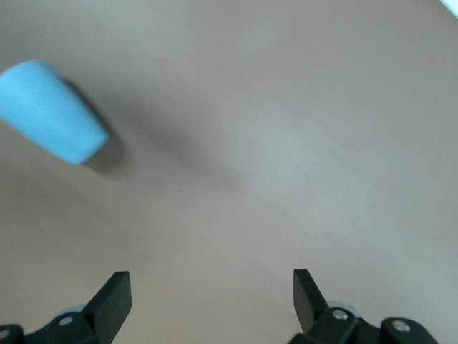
1. Compute the distance along the gripper's forward axis from the finger tips to the light-blue cup. Report lengths in inches. Round it. Leave out the unit.
5
2. gripper to the light-blue cup: go left or go right?
left
